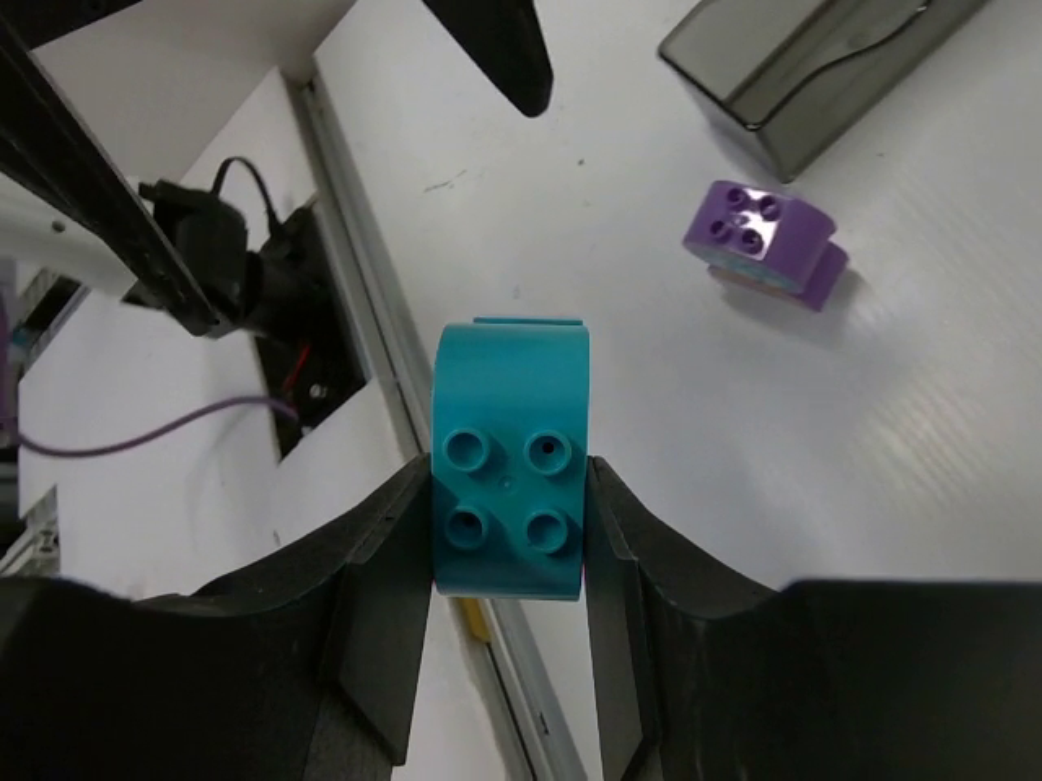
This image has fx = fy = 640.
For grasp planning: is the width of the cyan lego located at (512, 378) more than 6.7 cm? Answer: No
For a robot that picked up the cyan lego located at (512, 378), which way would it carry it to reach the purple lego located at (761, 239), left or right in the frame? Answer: Right
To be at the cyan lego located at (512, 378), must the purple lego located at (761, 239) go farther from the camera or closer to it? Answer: Closer
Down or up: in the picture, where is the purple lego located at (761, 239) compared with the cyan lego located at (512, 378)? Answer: Up
